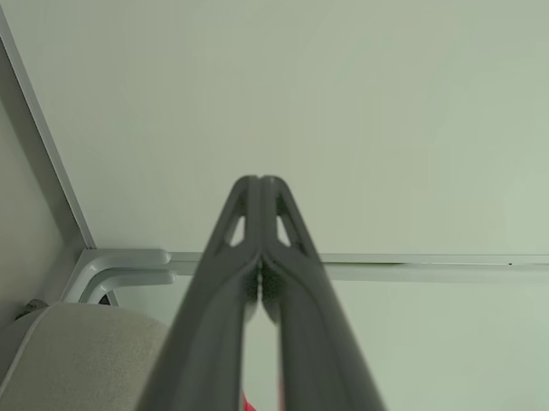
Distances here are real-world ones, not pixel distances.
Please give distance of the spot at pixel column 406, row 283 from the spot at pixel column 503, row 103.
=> 37.8 centimetres
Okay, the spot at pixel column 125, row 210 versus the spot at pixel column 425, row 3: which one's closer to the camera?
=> the spot at pixel column 425, row 3
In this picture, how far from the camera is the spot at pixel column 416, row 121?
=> 72.0 centimetres
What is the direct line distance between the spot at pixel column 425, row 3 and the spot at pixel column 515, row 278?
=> 54.7 centimetres
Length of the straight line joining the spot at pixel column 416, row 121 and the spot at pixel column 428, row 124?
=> 1.9 centimetres
